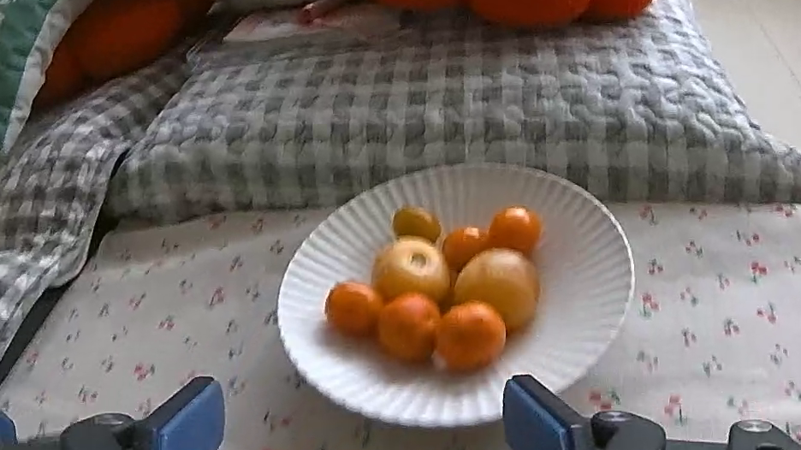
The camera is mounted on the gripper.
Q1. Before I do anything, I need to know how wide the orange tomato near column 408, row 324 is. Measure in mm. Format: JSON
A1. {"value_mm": 34}

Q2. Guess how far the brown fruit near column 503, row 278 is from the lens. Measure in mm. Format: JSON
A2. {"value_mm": 357}

